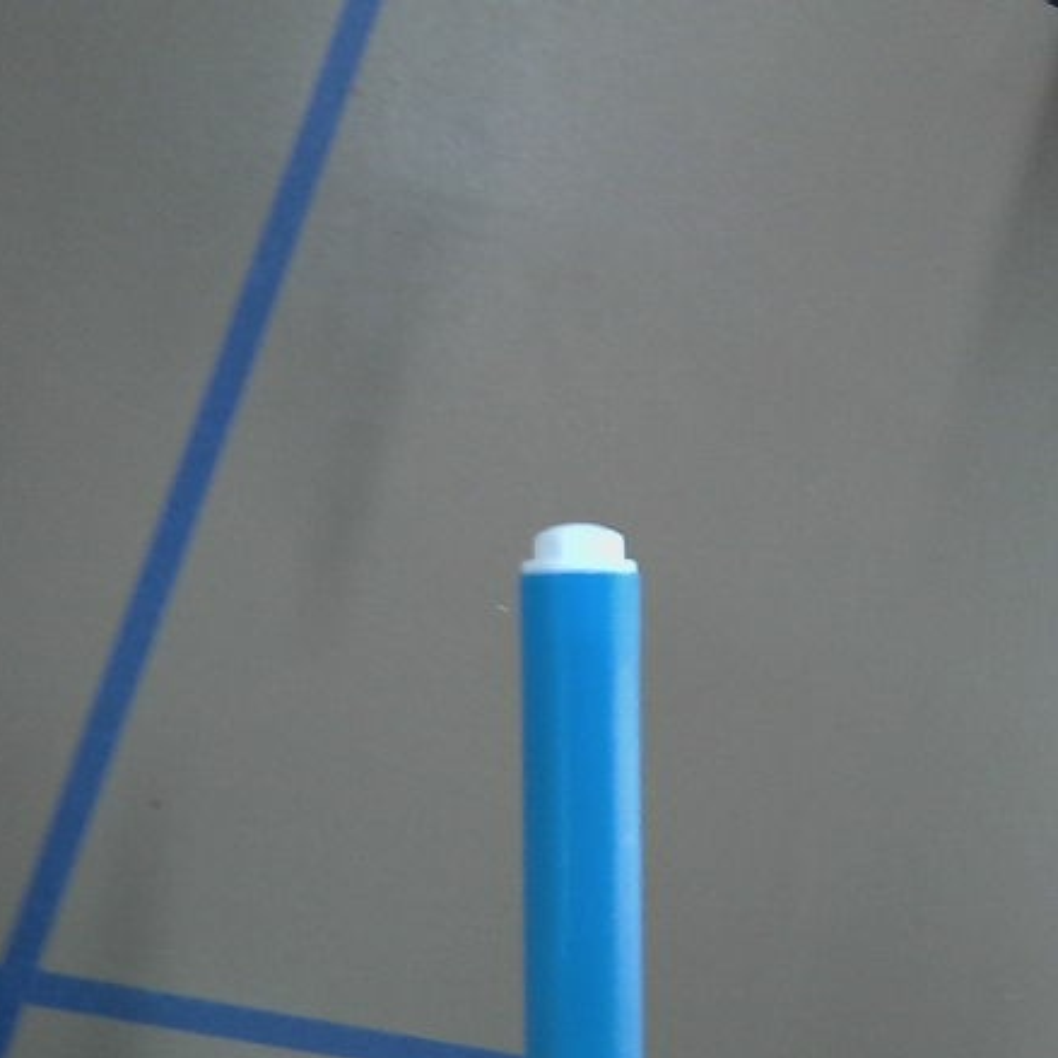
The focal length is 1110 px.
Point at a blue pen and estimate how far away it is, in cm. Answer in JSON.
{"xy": [577, 577], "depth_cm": 13.2}
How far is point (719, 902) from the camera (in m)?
0.380
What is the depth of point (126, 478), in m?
0.311
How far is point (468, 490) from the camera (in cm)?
34.3
